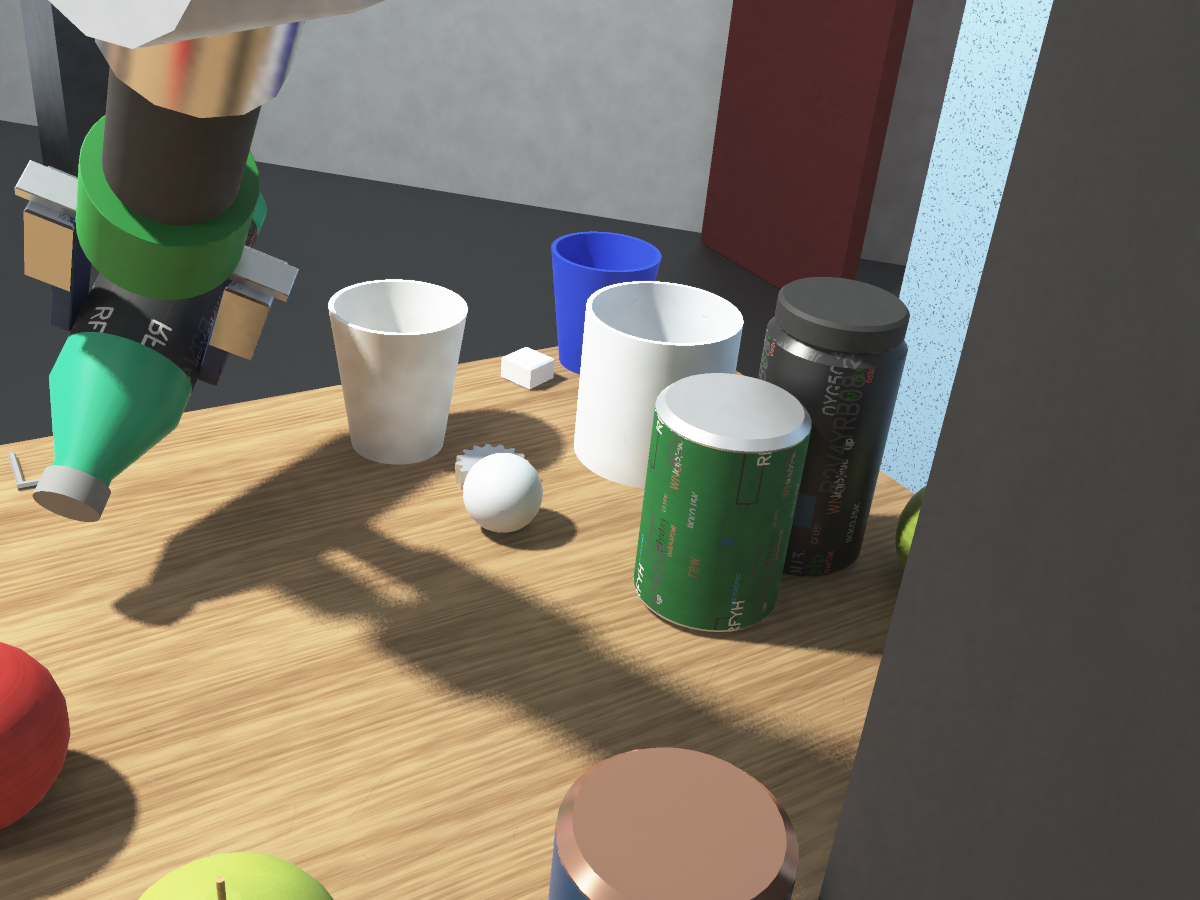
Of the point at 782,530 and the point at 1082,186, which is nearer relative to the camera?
the point at 1082,186

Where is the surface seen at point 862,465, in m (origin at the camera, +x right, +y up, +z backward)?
(0.132, -0.008, -0.610)

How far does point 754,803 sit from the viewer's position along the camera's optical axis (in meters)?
0.335

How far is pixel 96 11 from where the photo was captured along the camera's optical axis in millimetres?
324

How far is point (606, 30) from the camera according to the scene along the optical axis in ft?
9.959

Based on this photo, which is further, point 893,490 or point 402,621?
point 893,490

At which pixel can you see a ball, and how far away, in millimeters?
[502, 492], 630 millimeters

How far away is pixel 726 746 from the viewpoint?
1.733ft

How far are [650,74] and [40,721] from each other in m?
2.846

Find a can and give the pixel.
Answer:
(719,500)

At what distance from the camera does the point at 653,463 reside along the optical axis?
574mm

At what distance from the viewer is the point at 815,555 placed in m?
0.632

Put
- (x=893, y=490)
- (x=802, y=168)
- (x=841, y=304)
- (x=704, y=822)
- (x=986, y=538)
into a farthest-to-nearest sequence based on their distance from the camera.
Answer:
(x=802, y=168), (x=893, y=490), (x=841, y=304), (x=704, y=822), (x=986, y=538)

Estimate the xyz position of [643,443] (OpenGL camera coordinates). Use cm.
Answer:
(2.5, 0.4, -69.4)

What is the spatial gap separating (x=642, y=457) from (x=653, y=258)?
182 mm

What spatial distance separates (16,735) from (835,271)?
248.1 centimetres

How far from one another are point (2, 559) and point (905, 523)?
0.453 meters

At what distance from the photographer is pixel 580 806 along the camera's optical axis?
1.077 ft

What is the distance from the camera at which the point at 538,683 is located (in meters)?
0.553
